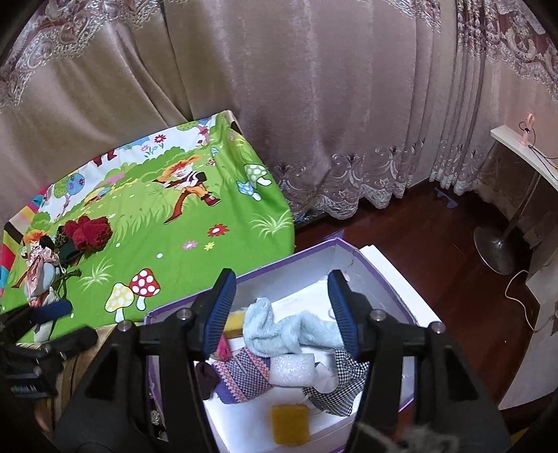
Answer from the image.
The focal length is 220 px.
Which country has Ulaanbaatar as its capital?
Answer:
Ulaanbaatar is the capital of Mongolia.
Do you think the checked cloth located at (340, 387) or point (447, 136) is closer to the camera?
Answer:
checked cloth located at (340, 387)
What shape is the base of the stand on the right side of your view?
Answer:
Round
Could you estimate how far the purple-rimmed white box located at (380, 279) is from the camera? In centimeters, please.
Answer:
25.3
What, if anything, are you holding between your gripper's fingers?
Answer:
Nothing that I can see
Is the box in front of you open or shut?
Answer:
Open
